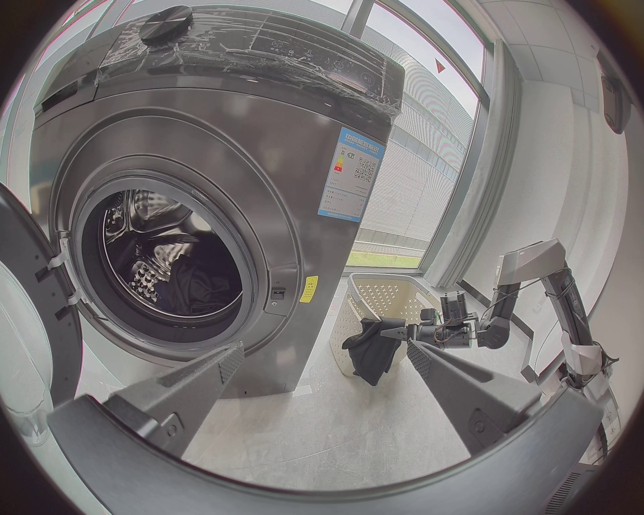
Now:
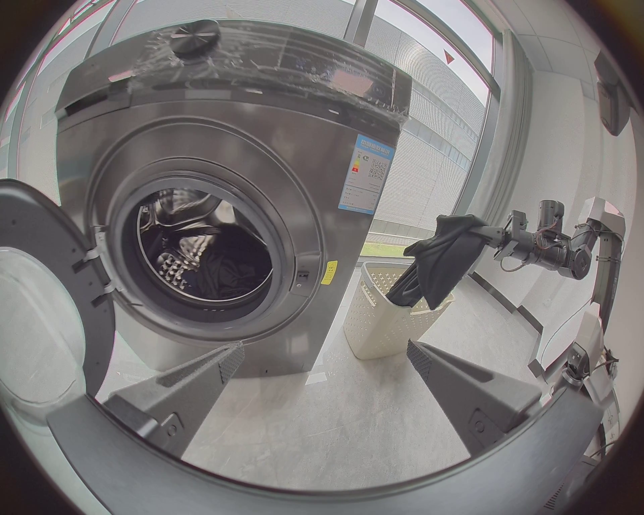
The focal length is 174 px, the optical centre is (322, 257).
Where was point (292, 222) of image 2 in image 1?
[264, 230]
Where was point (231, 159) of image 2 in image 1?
[192, 156]
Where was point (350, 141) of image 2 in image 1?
[332, 135]
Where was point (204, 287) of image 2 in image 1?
[174, 301]
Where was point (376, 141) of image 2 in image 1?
[363, 136]
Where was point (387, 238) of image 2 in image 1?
[375, 247]
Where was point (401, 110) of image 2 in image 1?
[393, 102]
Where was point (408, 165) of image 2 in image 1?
[396, 174]
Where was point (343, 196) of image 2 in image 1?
[324, 200]
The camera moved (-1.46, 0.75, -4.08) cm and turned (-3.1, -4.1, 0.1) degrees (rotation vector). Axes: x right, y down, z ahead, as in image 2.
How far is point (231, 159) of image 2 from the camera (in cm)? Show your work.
In image 1: (192, 156)
Lens distortion: too large to triangulate
Depth by eye ≈ 18.7 cm
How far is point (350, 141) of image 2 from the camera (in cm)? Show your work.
In image 1: (332, 135)
Lens distortion: too large to triangulate
Depth by eye ≈ 20.3 cm
